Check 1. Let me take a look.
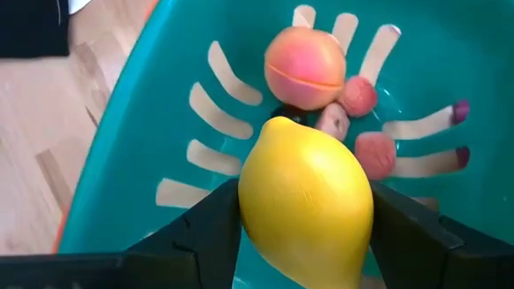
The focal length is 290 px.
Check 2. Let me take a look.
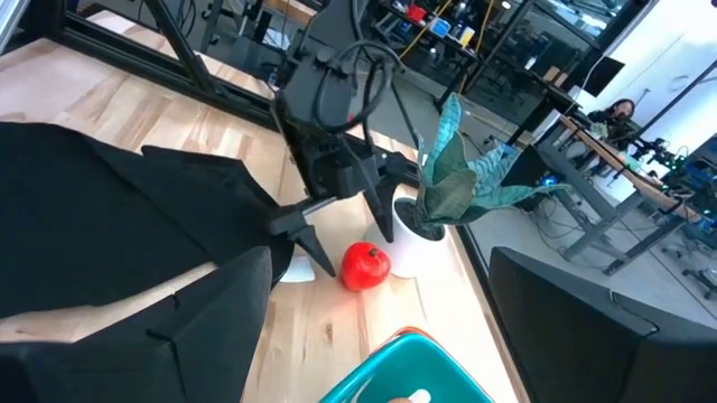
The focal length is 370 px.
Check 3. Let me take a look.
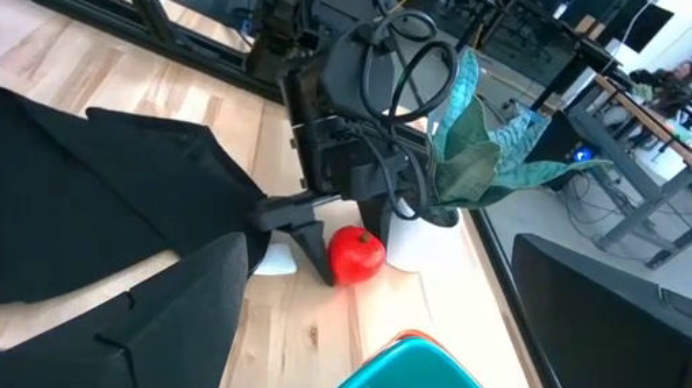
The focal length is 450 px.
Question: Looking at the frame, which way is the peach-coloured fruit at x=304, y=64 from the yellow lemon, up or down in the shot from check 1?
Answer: up

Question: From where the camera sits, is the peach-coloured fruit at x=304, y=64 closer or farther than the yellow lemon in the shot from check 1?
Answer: farther

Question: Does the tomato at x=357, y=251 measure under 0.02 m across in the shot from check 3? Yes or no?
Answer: no

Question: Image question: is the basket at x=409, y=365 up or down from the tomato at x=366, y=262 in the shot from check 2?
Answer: down

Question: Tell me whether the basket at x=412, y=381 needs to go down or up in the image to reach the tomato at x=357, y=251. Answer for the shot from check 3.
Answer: up

